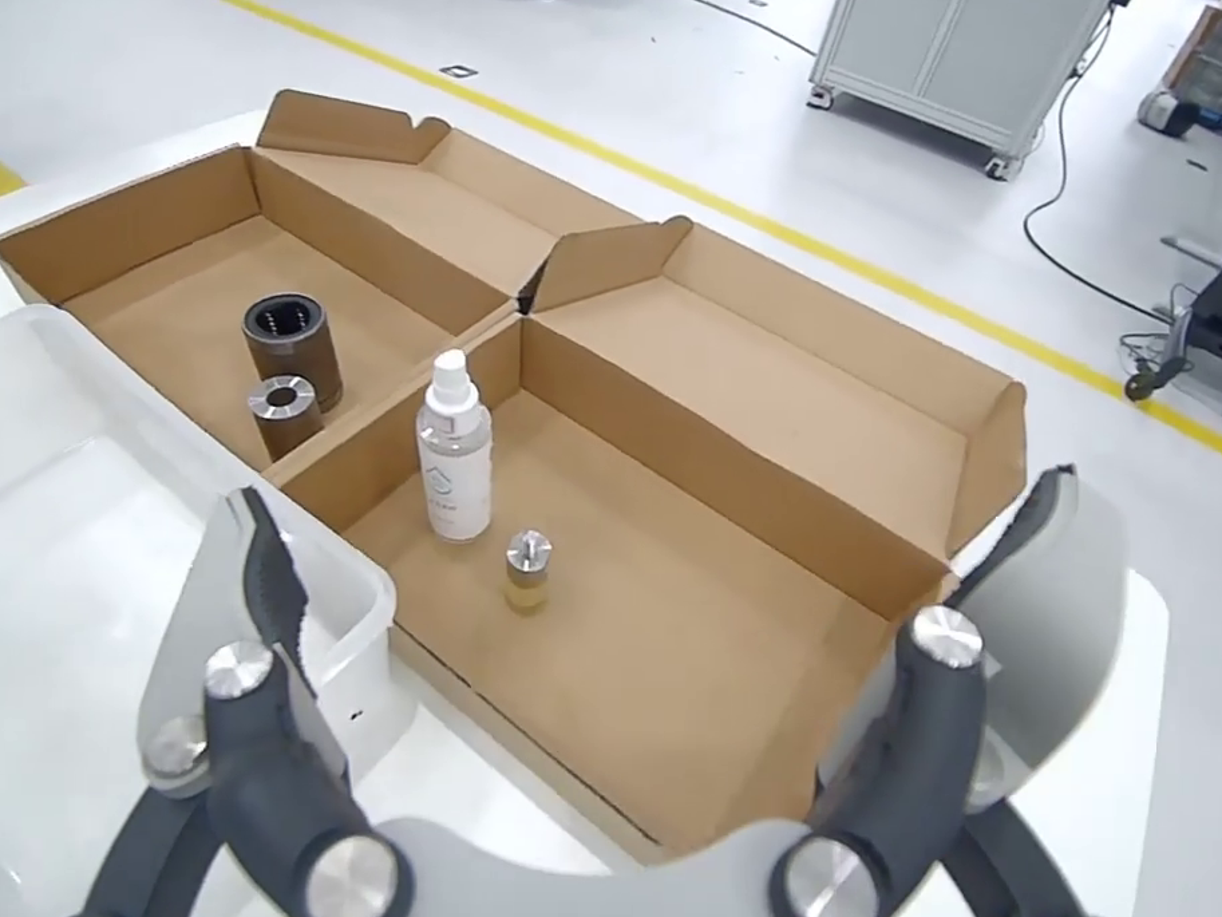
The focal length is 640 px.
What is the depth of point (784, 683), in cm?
36.9
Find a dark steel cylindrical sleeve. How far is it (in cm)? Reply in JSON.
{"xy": [288, 334], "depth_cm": 43.0}
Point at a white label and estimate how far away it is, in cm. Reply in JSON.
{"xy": [455, 481], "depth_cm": 35.3}
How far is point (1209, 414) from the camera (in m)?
1.597
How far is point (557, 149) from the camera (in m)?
2.089
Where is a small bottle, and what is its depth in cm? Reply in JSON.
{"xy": [455, 427], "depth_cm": 32.8}
